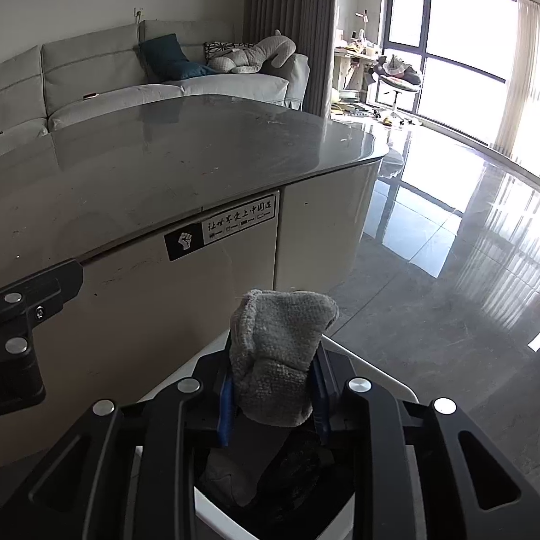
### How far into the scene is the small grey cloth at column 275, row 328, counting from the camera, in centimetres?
10.2 centimetres

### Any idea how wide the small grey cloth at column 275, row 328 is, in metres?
0.029 metres

